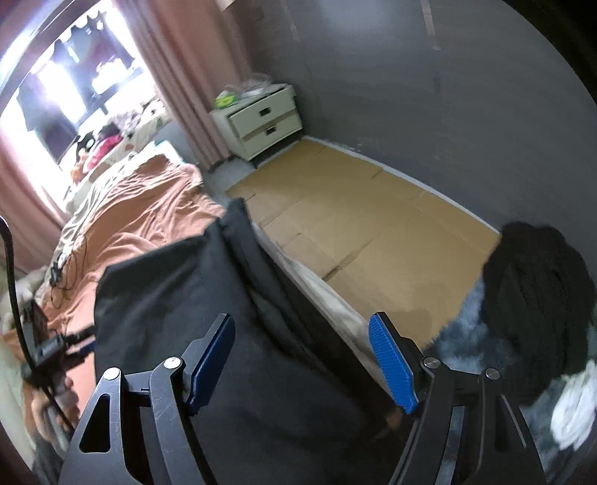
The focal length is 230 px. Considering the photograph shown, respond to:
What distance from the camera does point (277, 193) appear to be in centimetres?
113.2

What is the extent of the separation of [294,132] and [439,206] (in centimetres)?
100.5

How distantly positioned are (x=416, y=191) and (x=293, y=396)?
0.961m

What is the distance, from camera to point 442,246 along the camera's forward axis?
2.319 ft

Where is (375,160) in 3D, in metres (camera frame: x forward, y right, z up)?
(1.071, 0.377, 0.488)

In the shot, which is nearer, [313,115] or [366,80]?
[366,80]

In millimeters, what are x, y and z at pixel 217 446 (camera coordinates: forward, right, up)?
(127, -67, -150)

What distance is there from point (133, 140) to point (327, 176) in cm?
132.6

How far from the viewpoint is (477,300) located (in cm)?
54.0

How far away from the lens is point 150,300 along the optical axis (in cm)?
24.2

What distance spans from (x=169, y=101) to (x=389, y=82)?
1257 millimetres

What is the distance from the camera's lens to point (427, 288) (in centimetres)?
64.4

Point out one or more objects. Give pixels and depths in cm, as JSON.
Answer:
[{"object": "white nightstand", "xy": [261, 119], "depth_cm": 114.1}]

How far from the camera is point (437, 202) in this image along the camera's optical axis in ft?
2.685

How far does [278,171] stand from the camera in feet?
4.099

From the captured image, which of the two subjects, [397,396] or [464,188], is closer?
[397,396]

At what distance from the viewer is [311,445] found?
0.124 m
